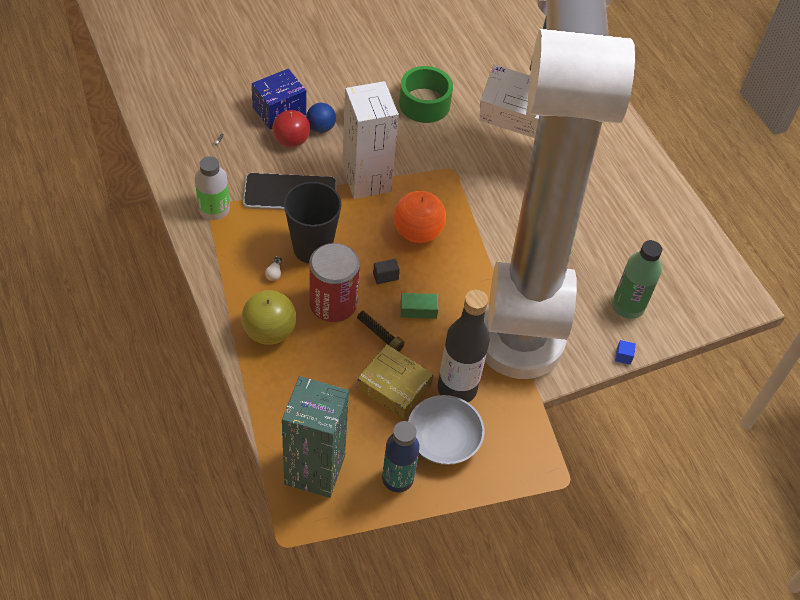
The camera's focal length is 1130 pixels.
**Tell me how far into the scene the bottle at (212, 189) sits, measured from the camera. Round it.**
1.8 m

**distance camera the point at (342, 308)
Round it.**
1.7 m

**Note to self: check how much farther the point at (89, 240) is from the camera than the block at (419, 305). Round it.**
1.0 m

**Is the point at (519, 59) or the point at (418, 297) the nearer one?**
The point at (418, 297)

